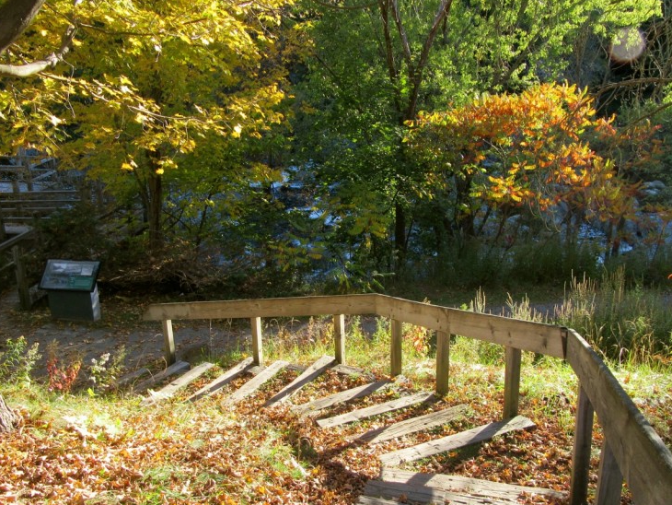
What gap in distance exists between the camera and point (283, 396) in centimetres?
611

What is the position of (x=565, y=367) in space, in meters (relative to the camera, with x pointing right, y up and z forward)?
(2.57, -1.29, 6.75)

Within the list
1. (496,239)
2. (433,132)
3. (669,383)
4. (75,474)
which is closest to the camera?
(75,474)

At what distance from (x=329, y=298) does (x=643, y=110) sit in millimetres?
8345

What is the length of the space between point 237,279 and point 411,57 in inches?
260

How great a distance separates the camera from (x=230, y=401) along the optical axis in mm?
6003

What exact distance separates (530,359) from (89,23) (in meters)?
6.81

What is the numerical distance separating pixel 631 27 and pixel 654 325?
8.52 metres

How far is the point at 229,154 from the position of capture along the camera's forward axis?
12.1 m

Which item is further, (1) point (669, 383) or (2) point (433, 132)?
(2) point (433, 132)

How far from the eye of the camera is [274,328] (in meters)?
11.4

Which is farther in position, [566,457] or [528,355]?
[528,355]

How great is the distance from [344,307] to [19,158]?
16828mm

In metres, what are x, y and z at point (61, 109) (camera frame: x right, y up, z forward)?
(-5.27, 2.74, 11.85)

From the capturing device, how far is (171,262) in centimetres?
1258

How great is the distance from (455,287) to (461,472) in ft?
34.5

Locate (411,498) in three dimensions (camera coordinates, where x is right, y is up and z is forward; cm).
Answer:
(48, -154, 377)

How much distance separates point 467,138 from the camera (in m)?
12.7

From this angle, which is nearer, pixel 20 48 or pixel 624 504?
pixel 624 504

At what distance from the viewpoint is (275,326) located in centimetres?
1152

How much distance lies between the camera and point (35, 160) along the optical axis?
1298 cm

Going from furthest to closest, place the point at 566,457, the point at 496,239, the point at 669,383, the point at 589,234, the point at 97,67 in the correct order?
1. the point at 589,234
2. the point at 496,239
3. the point at 97,67
4. the point at 669,383
5. the point at 566,457

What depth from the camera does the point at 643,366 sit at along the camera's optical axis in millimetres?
6426
